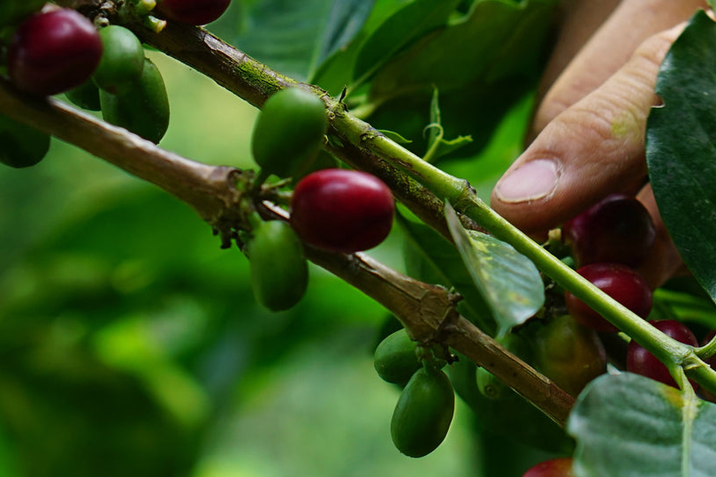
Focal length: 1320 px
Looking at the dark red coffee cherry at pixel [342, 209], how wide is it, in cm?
Just about 1.2 cm.
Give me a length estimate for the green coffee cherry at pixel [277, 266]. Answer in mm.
13 mm, roughly.
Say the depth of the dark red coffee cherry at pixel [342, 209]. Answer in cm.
I'd estimate 19.8 cm.
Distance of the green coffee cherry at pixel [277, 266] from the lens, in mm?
Approximately 197 mm.
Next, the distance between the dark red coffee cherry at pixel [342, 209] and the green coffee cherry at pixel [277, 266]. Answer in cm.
Roughly 1.3 cm in a straight line.
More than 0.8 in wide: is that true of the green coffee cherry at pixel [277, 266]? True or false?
false
